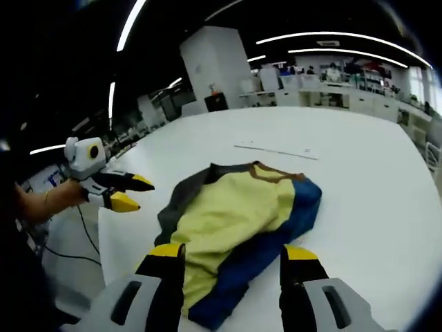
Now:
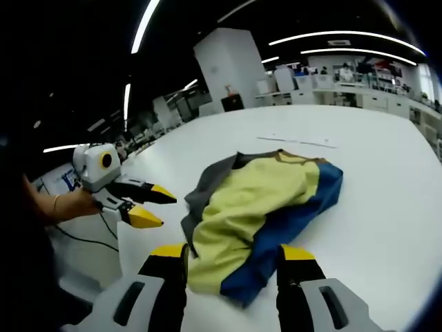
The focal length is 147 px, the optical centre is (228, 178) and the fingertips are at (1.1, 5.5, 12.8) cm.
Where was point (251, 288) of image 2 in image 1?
[216, 316]
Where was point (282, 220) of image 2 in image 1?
[250, 251]
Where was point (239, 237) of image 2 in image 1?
[204, 269]
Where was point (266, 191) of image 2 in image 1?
[236, 217]
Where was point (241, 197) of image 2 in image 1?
[209, 223]
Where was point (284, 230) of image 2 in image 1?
[250, 263]
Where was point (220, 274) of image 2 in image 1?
[188, 301]
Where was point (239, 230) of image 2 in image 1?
[202, 264]
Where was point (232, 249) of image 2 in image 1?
[198, 278]
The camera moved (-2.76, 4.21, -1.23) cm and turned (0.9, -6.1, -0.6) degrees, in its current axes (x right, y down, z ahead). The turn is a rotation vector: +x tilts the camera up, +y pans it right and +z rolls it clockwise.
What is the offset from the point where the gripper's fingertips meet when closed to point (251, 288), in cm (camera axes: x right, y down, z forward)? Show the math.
In image 1: (216, 316)
Lens distortion: too large to triangulate
Depth ≈ 11.9 cm
Right of the camera ≈ 2.3 cm
Down from the camera ≈ 11.3 cm
From the fingertips = (right, down, depth) − fingertips = (2.3, 11.3, 11.9) − (1.1, 5.5, 12.8) = (1.2, 5.8, -0.9) cm
Would the fingertips close on that exact spot? no
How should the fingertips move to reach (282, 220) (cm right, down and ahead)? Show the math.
In image 1: (250, 251)
Lens distortion: too large to triangulate
Depth ≈ 18.2 cm
Right of the camera ≈ 7.1 cm
Down from the camera ≈ 5.7 cm
From the fingertips = (right, down, depth) − fingertips = (7.1, 5.7, 18.2) − (1.1, 5.5, 12.8) = (6.0, 0.2, 5.4) cm
Would the fingertips close on that exact spot? no
